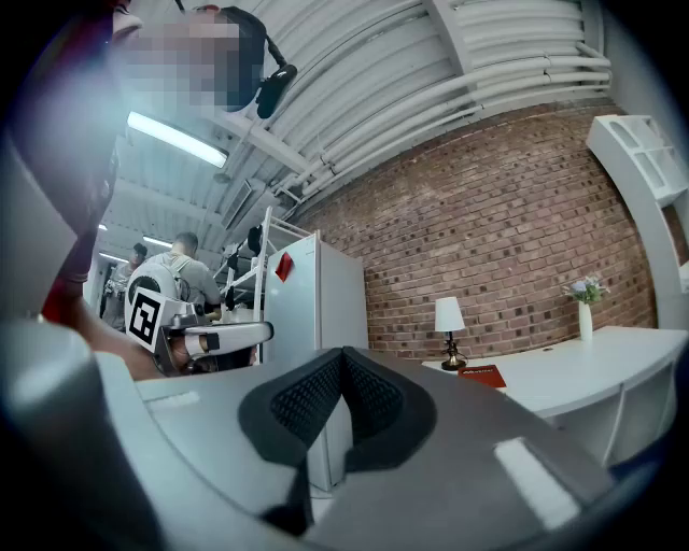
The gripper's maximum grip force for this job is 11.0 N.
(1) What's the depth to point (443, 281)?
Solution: 97.5cm
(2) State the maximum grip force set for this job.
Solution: The maximum grip force is 11.0 N.
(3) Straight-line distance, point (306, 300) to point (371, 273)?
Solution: 67.6cm
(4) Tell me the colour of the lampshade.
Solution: The lampshade is white.
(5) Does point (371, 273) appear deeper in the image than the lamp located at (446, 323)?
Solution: yes
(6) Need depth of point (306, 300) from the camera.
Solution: 81.9cm
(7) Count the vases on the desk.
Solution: There is one vase on the desk.
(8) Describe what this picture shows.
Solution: A fisheye view past a gripper's dark jaws shows a room with a brick wall, a white cabinet-like unit, a white desk holding a lamp and a vase of flowers, and several people on the left.
